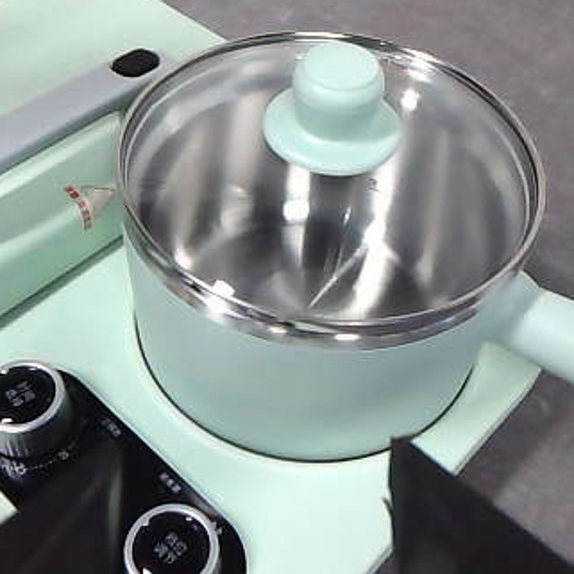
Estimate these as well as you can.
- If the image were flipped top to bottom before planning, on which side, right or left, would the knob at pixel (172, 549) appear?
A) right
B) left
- B) left
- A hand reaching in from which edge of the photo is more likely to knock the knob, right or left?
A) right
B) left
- B) left
